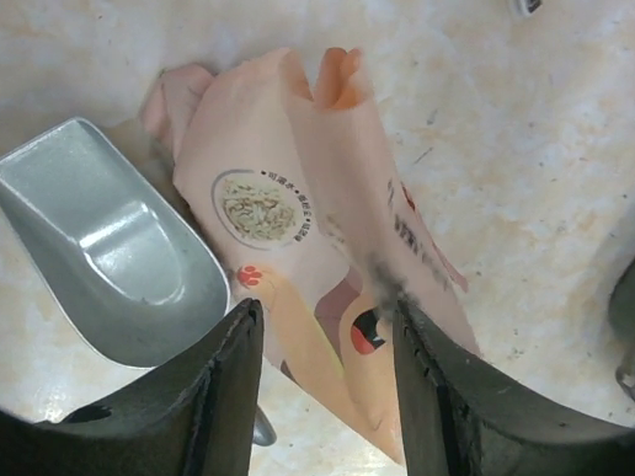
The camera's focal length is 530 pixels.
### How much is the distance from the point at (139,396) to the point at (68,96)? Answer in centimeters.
about 22.9 cm

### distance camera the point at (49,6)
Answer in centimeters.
about 25.0 cm

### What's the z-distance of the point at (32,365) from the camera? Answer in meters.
about 0.315 m

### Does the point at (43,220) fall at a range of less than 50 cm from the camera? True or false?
true

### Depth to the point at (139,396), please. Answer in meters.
about 0.082 m

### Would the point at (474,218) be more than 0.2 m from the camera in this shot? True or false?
true

